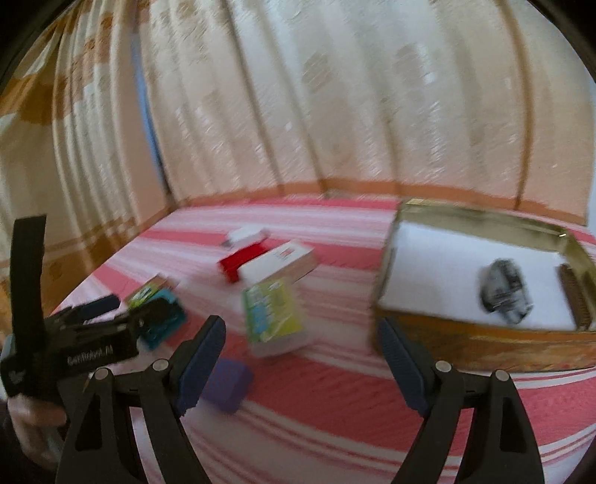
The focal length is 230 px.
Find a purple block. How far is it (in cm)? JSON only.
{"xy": [230, 378], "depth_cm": 14.4}
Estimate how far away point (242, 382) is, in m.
0.15
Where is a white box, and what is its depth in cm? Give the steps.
Pixel: (290, 261)
Opposite edges: (246, 282), (313, 251)
Size in the image = √((313 - 246)² + (282 - 251)²) = 74 px
True size ≈ 8.2 cm
Depth = focal length × true size / size in the image = 230 × 8.2 / 74 = 25.5 cm
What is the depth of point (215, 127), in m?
0.45
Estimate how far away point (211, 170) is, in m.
0.53
